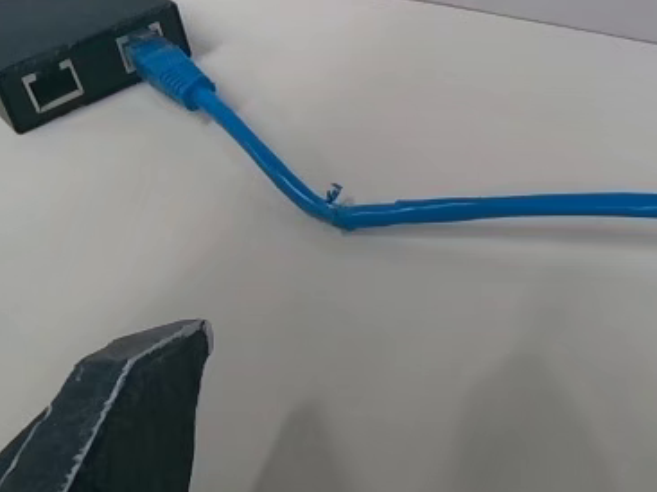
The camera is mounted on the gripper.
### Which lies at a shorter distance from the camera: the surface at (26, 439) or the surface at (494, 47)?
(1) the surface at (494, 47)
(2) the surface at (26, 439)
(2) the surface at (26, 439)

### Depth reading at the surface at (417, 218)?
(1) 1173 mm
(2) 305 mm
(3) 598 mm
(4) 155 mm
(4) 155 mm

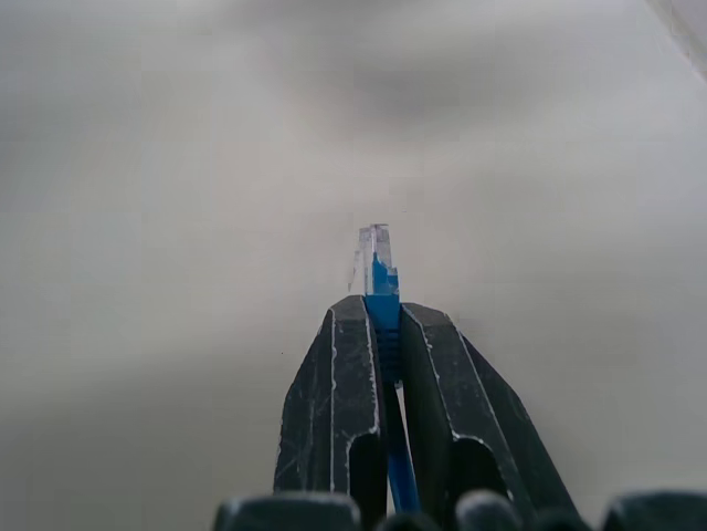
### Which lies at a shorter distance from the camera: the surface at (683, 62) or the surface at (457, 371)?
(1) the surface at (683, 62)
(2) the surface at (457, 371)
(2) the surface at (457, 371)

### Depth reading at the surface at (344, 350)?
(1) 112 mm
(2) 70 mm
(2) 70 mm

